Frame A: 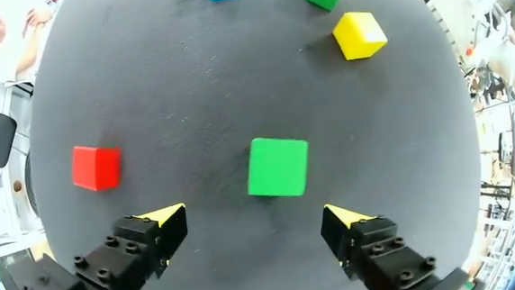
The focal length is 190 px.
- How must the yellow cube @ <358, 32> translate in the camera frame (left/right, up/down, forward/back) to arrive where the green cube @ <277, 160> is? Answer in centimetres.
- left by 6.5 cm, then down by 9.1 cm, then back by 1.1 cm
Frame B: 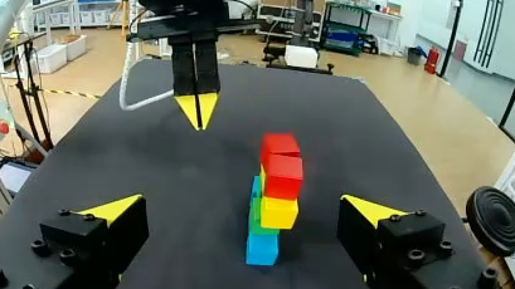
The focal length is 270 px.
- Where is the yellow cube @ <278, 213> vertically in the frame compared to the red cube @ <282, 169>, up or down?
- down
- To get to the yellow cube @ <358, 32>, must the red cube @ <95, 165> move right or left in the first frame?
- right
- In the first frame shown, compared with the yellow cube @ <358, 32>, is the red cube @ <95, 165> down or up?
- down
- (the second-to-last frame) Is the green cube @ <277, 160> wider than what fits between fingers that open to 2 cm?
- yes
